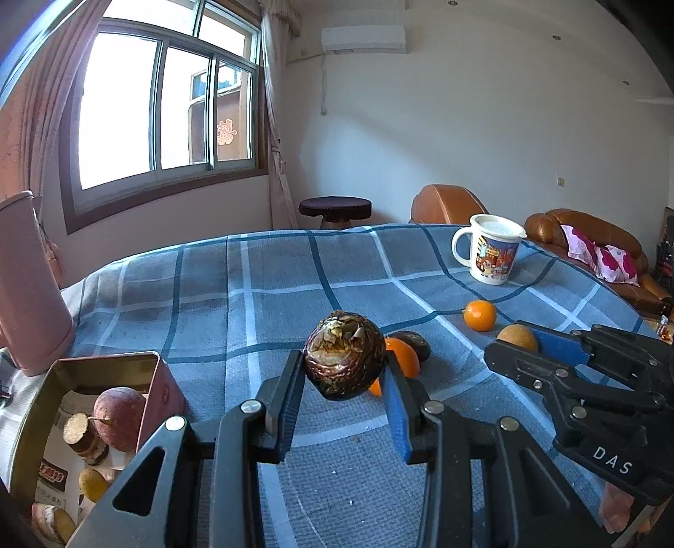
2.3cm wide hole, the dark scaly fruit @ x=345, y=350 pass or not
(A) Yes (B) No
(B) No
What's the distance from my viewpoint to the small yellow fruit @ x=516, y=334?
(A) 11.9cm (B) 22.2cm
(A) 11.9cm
